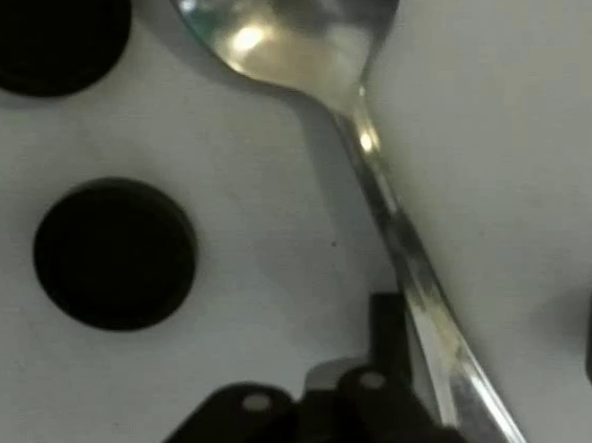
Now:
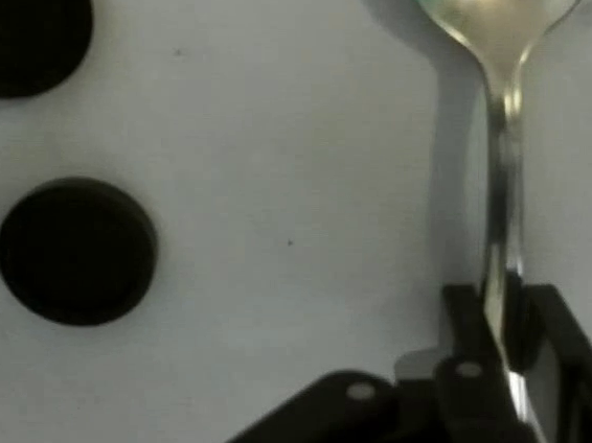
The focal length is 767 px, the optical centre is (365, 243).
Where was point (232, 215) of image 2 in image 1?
[274, 216]
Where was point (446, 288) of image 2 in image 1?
moved
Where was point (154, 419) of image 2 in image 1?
hidden
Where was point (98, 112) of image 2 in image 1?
[136, 110]
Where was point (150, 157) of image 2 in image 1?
[189, 156]
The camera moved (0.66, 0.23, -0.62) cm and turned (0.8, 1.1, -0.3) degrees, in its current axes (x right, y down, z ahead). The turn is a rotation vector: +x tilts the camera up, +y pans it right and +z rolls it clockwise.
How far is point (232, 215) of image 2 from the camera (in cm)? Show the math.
Same point in image 1: (274, 216)
Lens distortion: small
Without the rotation = (274, 216) rotated by (-0.8, -1.1, 0.3) degrees = (259, 226)
Parallax in x = 259 - 232 = 27 px
Pixels from centre = 259 - 365 = -106 px
Depth = (focal length * move right - pixels from centre * move ahead) / parallax = (767 * 0.66 - (-106) * (-0.62)) / 27 = (506.22 - 65.72) / 27 = 440.5 / 27 = 16.3 cm
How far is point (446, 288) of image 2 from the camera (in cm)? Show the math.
Same point in image 1: it moved, so can't triangulate
Depth: about 16.4 cm
